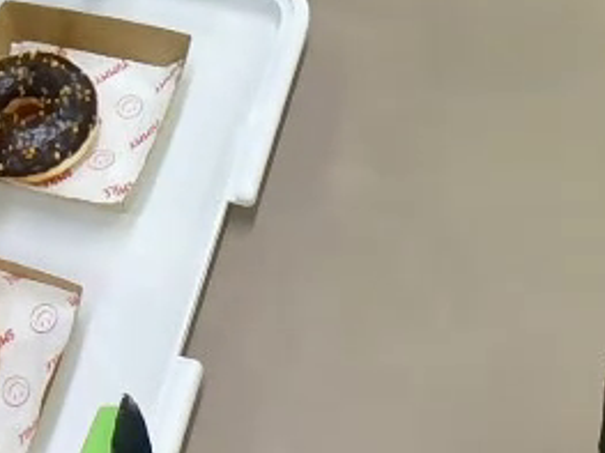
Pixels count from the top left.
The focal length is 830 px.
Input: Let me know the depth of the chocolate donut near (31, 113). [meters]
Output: 0.507
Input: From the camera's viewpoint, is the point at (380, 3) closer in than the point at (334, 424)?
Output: no
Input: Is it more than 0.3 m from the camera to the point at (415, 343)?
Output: yes
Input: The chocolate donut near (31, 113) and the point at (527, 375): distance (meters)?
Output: 0.343
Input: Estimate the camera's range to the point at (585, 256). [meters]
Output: 0.501
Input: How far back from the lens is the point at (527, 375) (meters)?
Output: 0.470
